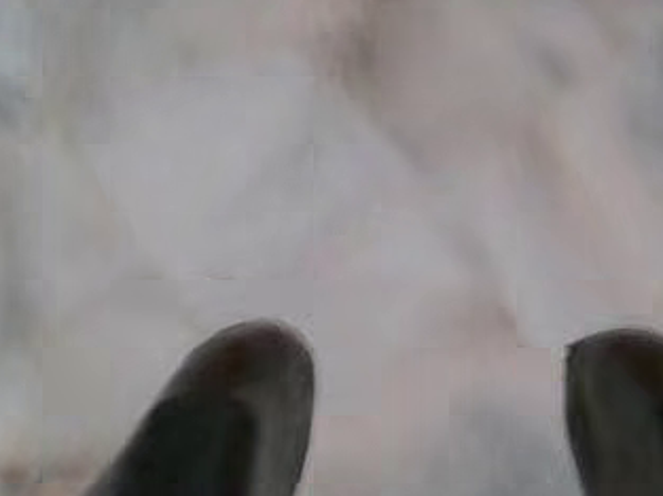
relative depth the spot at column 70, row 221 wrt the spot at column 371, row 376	155 mm
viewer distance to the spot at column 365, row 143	960 mm
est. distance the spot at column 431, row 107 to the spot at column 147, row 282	370 mm
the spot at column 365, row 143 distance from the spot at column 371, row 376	279 mm
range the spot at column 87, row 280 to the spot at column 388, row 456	384 mm
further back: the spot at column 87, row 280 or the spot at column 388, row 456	The spot at column 87, row 280
